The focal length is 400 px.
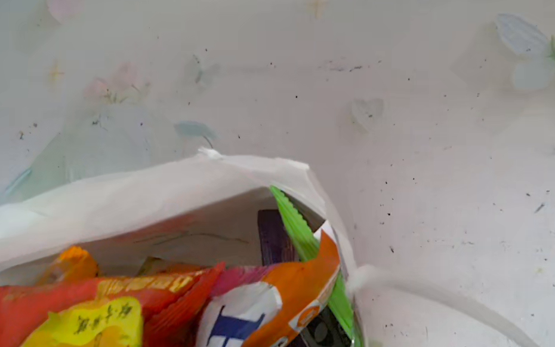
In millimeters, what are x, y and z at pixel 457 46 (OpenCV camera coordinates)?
(180, -117, 379)

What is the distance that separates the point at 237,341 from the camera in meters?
0.133

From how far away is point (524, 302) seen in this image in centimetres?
29.4

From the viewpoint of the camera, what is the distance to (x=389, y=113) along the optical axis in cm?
38.6

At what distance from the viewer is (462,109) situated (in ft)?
1.178

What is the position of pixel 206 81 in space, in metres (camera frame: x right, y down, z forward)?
(-0.072, -0.092, 0.476)

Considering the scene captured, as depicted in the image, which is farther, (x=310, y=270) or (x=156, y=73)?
(x=156, y=73)

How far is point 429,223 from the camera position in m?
0.341

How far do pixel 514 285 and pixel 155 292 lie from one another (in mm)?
289

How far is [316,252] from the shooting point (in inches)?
6.21

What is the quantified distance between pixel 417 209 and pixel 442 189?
29 millimetres

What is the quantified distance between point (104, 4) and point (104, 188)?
0.489m

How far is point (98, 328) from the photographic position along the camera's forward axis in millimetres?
140

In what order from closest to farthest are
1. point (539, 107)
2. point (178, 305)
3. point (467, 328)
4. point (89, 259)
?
point (178, 305) < point (89, 259) < point (467, 328) < point (539, 107)

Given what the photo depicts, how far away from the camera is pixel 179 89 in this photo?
1.593 feet

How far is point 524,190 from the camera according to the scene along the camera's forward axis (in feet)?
1.042

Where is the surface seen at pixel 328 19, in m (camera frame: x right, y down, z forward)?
(0.059, -0.154, 0.443)

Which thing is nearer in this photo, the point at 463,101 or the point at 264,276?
the point at 264,276

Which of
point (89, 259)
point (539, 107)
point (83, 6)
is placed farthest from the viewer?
point (83, 6)

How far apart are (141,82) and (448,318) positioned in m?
0.408

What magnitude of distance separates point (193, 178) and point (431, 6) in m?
0.355

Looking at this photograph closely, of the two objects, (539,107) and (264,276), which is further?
(539,107)

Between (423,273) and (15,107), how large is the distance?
0.514 meters
